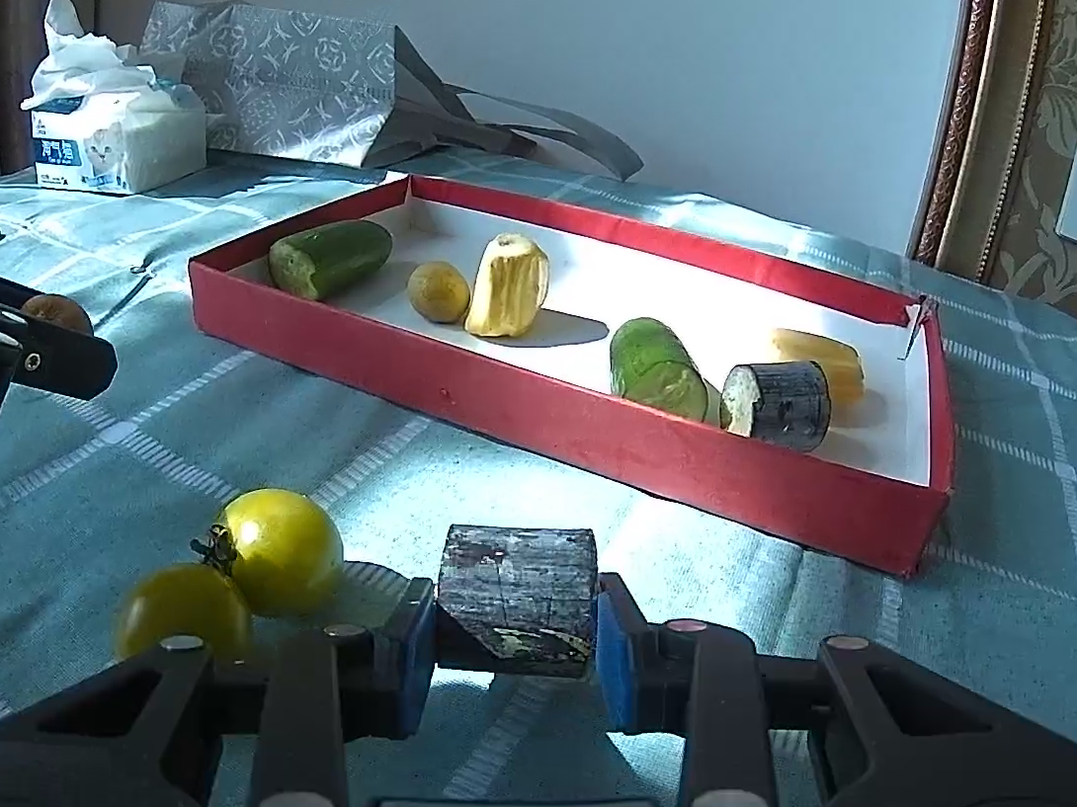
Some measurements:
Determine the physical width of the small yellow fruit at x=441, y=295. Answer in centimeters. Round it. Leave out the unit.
3

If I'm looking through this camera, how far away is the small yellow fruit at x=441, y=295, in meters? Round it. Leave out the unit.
0.33

